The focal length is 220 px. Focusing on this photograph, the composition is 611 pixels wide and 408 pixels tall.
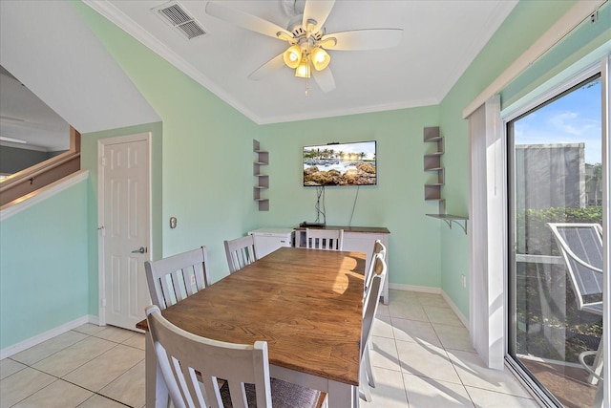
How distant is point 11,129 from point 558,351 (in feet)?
27.7

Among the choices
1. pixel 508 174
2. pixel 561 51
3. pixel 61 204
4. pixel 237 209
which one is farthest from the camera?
pixel 237 209

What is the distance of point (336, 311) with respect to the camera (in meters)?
1.03

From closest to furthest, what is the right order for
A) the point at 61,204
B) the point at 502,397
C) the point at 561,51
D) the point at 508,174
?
the point at 561,51
the point at 502,397
the point at 508,174
the point at 61,204

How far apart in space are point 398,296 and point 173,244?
285 cm

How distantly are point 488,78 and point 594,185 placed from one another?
118 centimetres

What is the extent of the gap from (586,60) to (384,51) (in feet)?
4.72

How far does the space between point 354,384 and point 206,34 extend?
2526 millimetres

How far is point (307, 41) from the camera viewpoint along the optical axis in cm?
157

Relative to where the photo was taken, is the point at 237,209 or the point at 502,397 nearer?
the point at 502,397

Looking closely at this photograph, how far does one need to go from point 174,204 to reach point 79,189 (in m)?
1.11

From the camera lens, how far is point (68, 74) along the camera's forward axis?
75.4 inches

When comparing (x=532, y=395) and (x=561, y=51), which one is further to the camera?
(x=532, y=395)

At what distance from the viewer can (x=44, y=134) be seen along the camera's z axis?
16.0ft

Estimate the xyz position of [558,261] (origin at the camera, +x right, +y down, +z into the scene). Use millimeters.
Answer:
(1592, 360, 1396)

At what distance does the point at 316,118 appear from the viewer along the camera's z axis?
11.9ft

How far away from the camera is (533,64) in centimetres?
126

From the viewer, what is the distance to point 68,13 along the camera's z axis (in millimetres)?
1565

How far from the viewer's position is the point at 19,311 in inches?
77.6

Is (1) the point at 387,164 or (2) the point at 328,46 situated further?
(1) the point at 387,164

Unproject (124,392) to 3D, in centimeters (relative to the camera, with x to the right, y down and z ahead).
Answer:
(-125, 130, 153)

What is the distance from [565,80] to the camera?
1.22m

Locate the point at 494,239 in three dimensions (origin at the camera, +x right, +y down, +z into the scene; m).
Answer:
(1.48, 0.28, 1.74)
